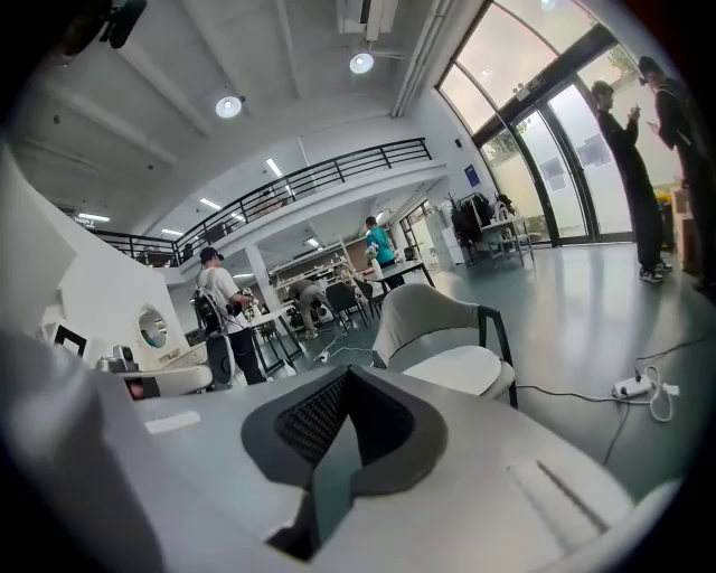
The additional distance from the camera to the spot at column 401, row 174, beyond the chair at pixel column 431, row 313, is 2.7m.
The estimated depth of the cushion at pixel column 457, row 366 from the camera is 0.6m.
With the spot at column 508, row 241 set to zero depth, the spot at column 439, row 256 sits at 2.3m.
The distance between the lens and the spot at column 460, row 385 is 0.5m.
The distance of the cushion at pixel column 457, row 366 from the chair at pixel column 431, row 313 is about 0.3m.
